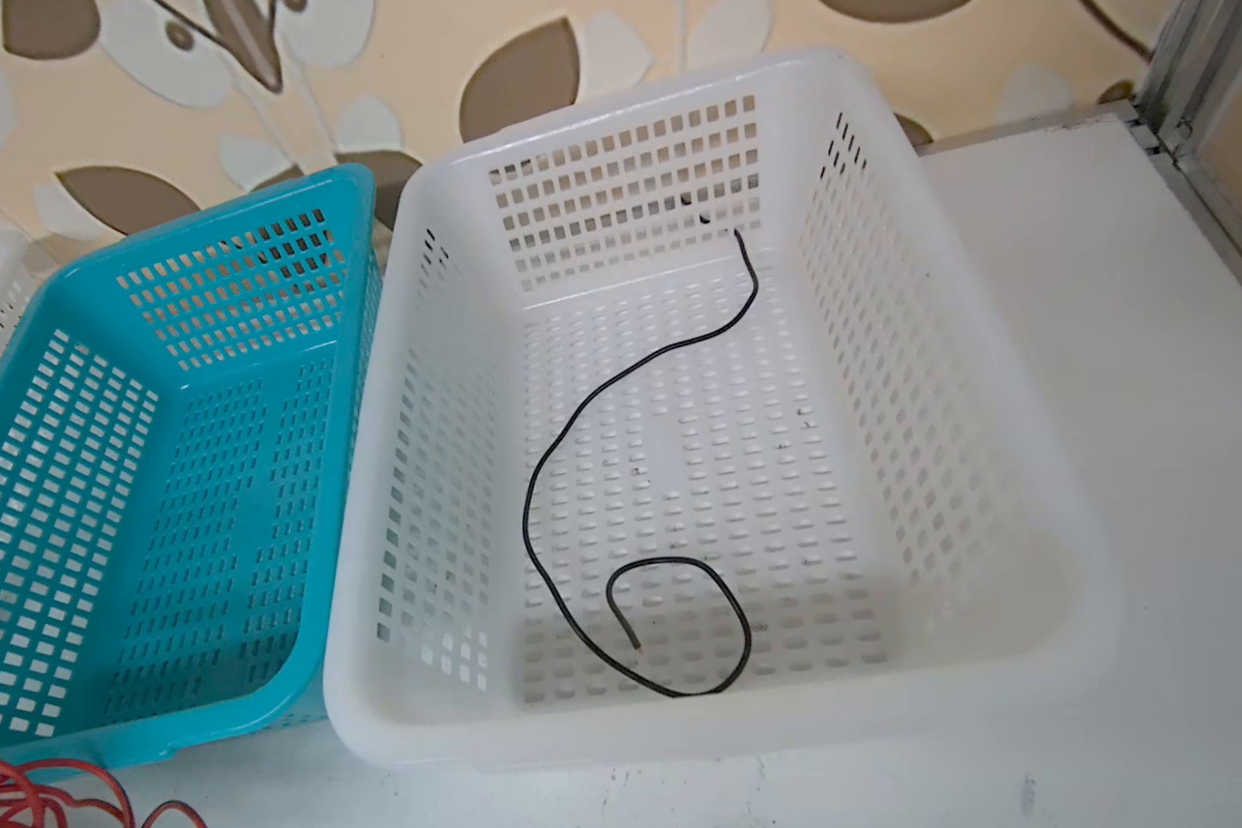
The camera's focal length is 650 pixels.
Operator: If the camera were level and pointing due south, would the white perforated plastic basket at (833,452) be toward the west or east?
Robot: West
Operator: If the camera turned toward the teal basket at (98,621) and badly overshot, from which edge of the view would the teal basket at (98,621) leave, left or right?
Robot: Right
